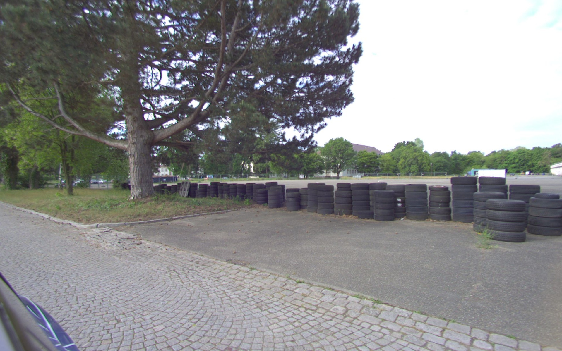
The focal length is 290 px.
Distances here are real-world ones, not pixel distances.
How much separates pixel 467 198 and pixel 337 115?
7.40 meters

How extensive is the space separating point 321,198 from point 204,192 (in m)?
10.9

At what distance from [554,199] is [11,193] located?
36.0 meters

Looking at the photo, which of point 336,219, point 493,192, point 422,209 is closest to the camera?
point 493,192

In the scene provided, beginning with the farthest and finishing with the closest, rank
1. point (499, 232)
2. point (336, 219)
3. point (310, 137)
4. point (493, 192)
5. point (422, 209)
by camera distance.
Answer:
point (310, 137), point (336, 219), point (422, 209), point (493, 192), point (499, 232)

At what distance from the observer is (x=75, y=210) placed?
12579mm

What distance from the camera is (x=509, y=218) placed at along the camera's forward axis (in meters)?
5.92

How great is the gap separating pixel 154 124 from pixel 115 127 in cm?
670

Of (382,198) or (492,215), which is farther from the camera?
(382,198)

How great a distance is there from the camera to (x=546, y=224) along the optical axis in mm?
6543

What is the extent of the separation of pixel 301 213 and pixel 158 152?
12193mm

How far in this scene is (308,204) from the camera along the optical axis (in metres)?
12.4

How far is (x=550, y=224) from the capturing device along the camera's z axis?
650 cm

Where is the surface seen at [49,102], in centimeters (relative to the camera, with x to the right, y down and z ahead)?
(-1518, -467, 1956)

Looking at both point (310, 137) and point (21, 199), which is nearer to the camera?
point (310, 137)

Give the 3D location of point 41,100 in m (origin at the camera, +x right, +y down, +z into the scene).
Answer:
(-15.79, -4.83, 19.62)

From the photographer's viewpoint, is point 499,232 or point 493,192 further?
point 493,192

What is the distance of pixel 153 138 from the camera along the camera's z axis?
1345cm

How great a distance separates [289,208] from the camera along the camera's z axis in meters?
12.4

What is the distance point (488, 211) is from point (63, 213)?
15.0m

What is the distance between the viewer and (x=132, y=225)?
9.35 metres

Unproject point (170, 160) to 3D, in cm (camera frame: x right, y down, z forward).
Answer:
(-731, -95, 2015)

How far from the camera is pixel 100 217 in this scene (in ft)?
32.6
